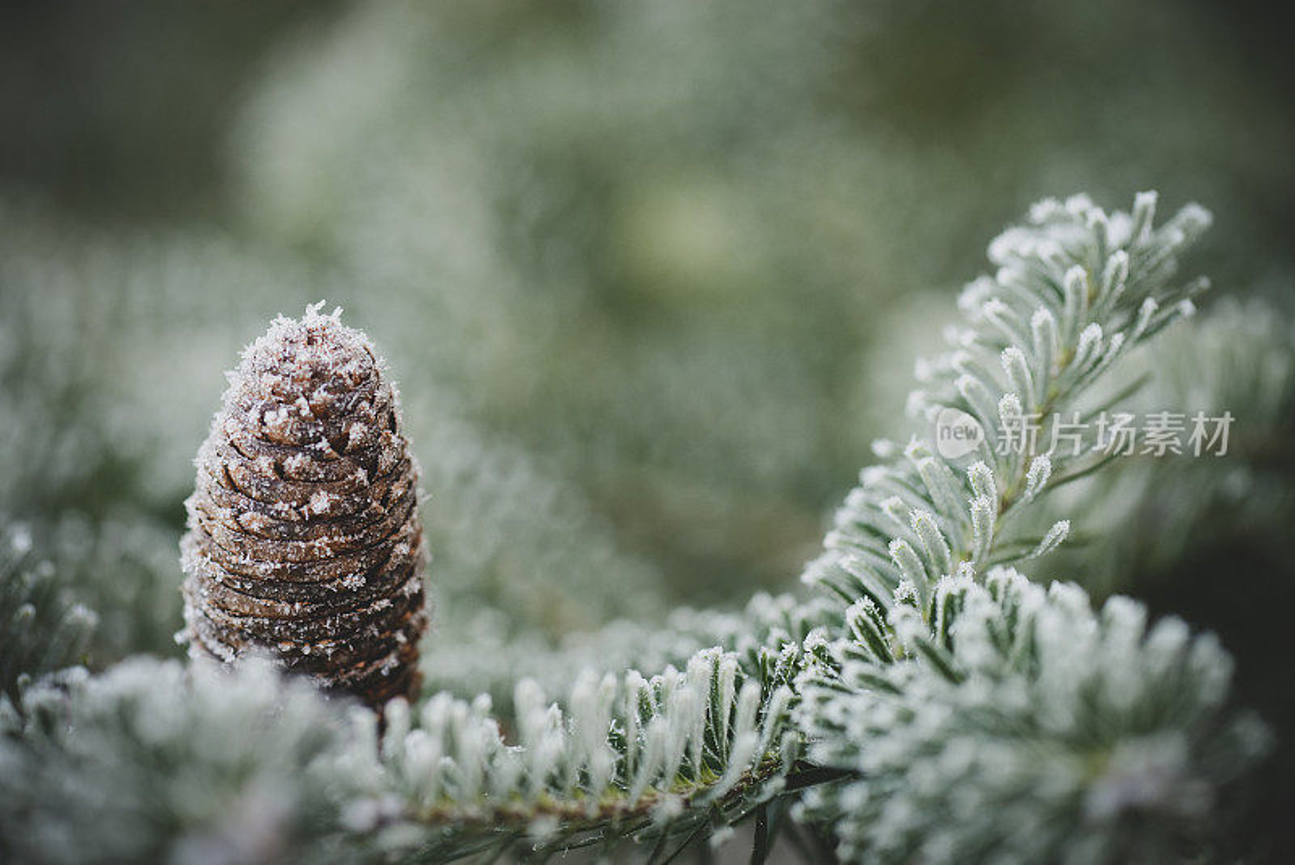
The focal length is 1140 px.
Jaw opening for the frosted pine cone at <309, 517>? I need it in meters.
Best guess: 0.044 meters.
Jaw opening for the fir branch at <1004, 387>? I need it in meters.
Best guess: 0.040 meters.
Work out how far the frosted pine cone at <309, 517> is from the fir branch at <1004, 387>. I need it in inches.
roughly 5.8 inches
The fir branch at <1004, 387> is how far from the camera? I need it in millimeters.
The fir branch at <1004, 387> sits about 248 millimeters away.
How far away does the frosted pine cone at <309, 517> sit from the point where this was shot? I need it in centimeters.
Approximately 22.0 centimeters.
